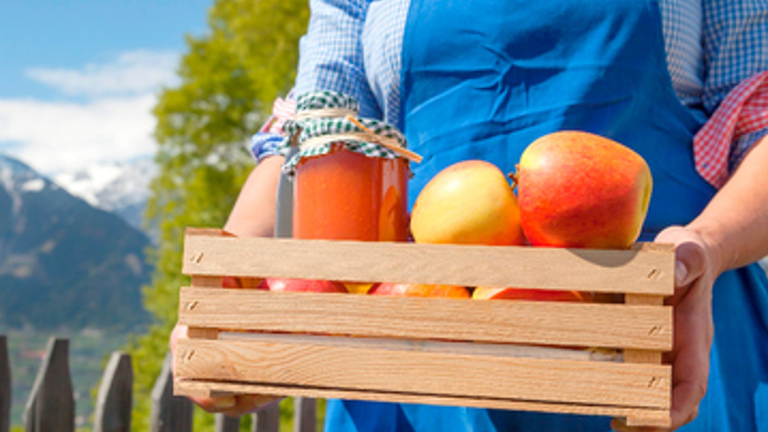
How wide should I open the fingers to get around the apple located at 582,191?
Close to 8.3cm.
Need the wooden crate's length.
That's around 29.7cm.
Before I do anything, I need to know how wide the glass jar is.
Just about 8.6cm.
Actual length of the wooden plank located at 435,264, please.
That's around 29.5cm.
How broad is the yellow apple located at 467,208?
Looks like 6.7cm.
